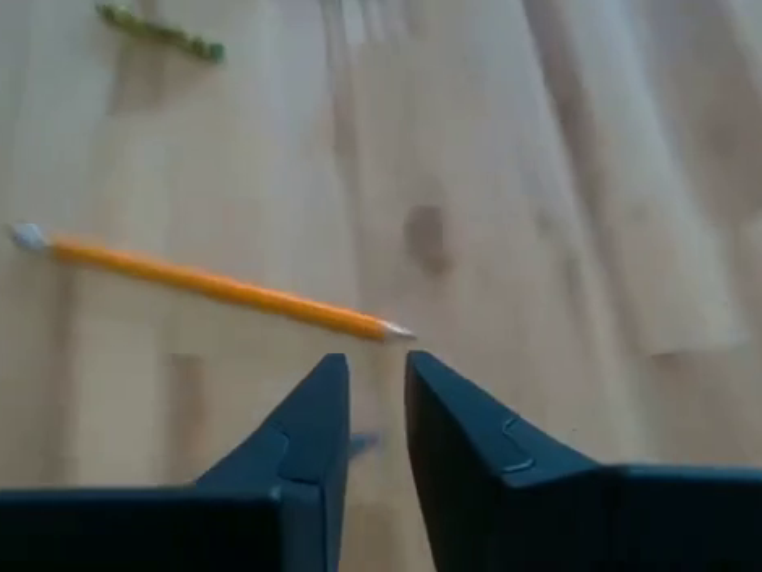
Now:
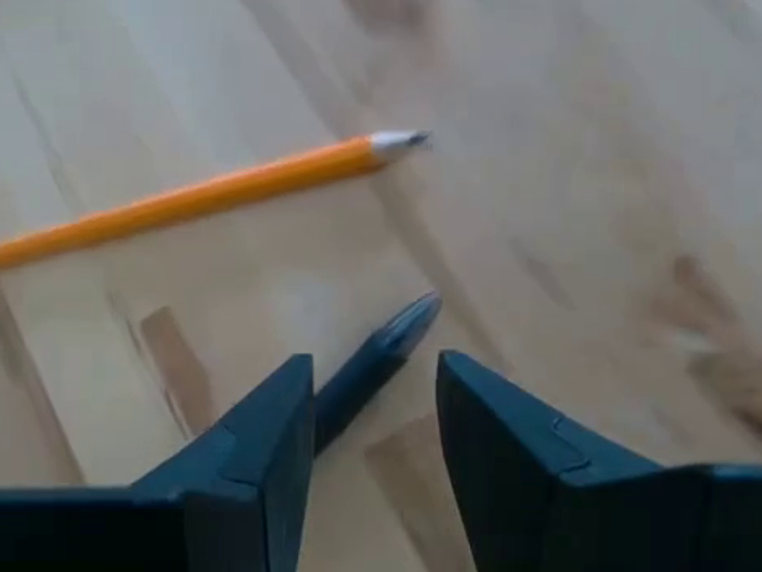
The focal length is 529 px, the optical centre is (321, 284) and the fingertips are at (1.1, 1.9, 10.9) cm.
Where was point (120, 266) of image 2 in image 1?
[185, 313]
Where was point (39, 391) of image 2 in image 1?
[71, 368]
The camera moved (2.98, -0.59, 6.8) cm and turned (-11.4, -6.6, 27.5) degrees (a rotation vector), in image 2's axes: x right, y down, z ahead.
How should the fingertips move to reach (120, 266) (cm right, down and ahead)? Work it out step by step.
Match in image 1: (185, 313)
Lens distortion: small
With the camera's turn undone = (185, 313) rotated by (11.4, 6.6, -27.5) degrees = (250, 256)
Parallax in x = 250 − 120 = 130 px
Pixels from centre = 250 − 321 = -71 px
Depth = (focal length × move right − pixels from centre × move ahead) / parallax = (529 × 2.98 − (-71) × 6.8) / 130 = (1576.42 − (-482.8)) / 130 = 2059.22 / 130 = 15.8 cm
Right of the camera = (x − centre x) × depth / focal length = (120 − 321) × 15.8 / 529 = -6.0 cm
Down from the camera = (y − centre y) × depth / focal length = (266 − 284) × 15.8 / 529 = -0.5 cm
Offset = (right, down, depth) − fingertips = (-6.0, -0.5, 15.8) − (1.1, 1.9, 10.9) = (-7.1, -2.4, 4.9) cm
Between the fingers? no
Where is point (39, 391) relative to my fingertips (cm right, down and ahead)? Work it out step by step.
Match in image 1: (71, 368)
Lens distortion: small
With the camera's turn undone = (71, 368) rotated by (11.4, 6.6, -27.5) degrees = (184, 349)
Parallax in x = 184 − 39 = 145 px
Pixels from centre = 184 − 321 = -137 px
Depth = (focal length × move right − pixels from centre × move ahead) / parallax = (529 × 2.98 − (-137) × 6.8) / 145 = (1576.42 − (-931.6)) / 145 = 2508.02 / 145 = 17.3 cm
Right of the camera = (x − centre x) × depth / focal length = (39 − 321) × 17.3 / 529 = -9.2 cm
Down from the camera = (y − centre y) × depth / focal length = (391 − 284) × 17.3 / 529 = 3.5 cm
Offset = (right, down, depth) − fingertips = (-9.2, 3.5, 17.3) − (1.1, 1.9, 10.9) = (-10.3, 1.6, 6.4) cm
Between the fingers? no
